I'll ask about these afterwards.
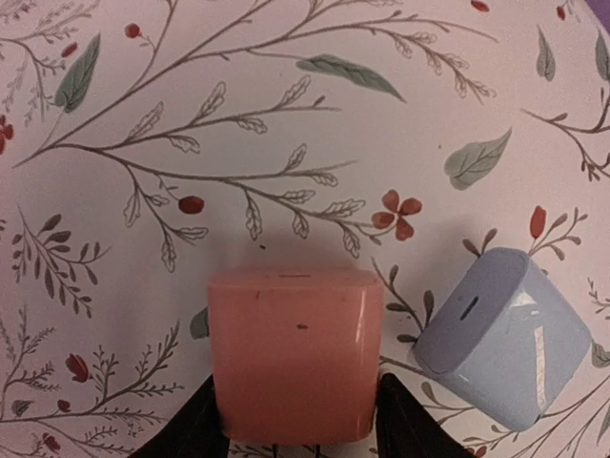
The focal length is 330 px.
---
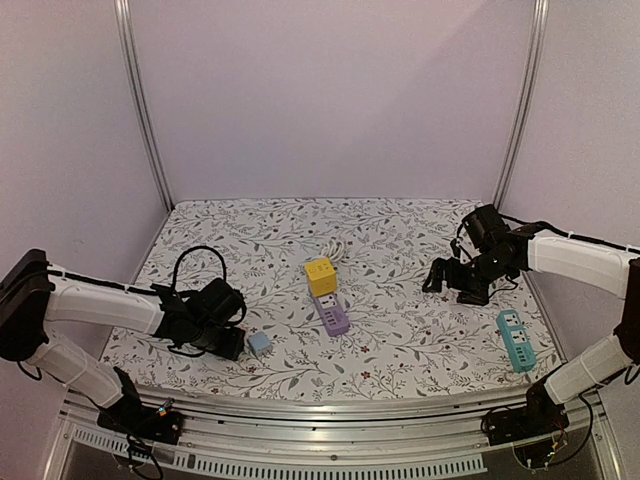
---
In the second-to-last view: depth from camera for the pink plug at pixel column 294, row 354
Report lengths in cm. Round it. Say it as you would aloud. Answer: Seven centimetres.
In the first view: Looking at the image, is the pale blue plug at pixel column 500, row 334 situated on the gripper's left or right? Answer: Right.
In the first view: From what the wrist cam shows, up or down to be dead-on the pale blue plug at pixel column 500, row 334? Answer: Up.
